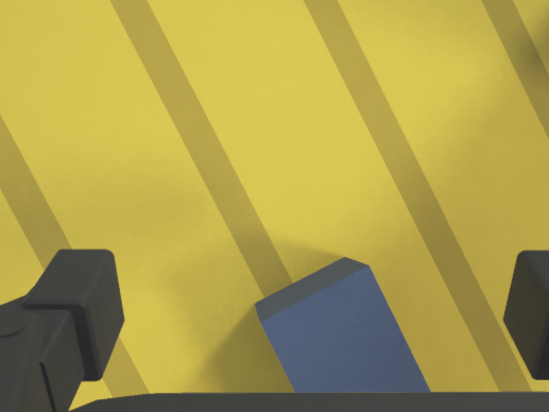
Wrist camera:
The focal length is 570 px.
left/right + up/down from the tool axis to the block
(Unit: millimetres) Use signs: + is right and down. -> (+7, +30)
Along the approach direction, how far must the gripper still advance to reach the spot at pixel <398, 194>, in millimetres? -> 65
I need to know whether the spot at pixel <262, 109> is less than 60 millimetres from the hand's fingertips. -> no
